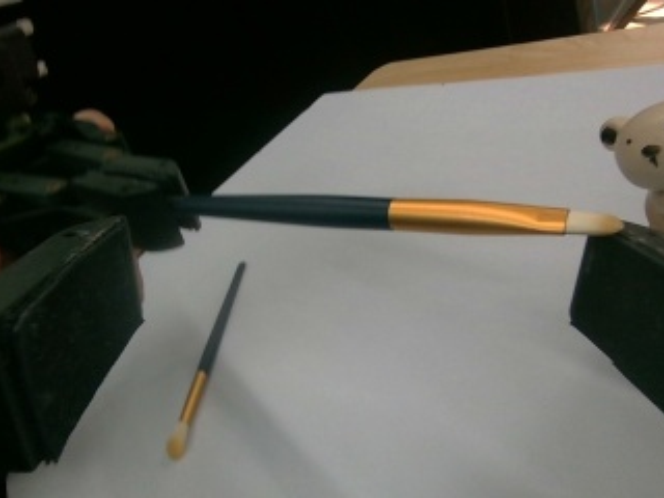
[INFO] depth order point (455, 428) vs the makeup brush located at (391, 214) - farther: point (455, 428)
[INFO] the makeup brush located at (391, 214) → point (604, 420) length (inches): 5.4
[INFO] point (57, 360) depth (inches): 2.5
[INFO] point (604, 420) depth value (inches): 6.6
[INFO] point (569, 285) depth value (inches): 8.5
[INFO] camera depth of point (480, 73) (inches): 18.1
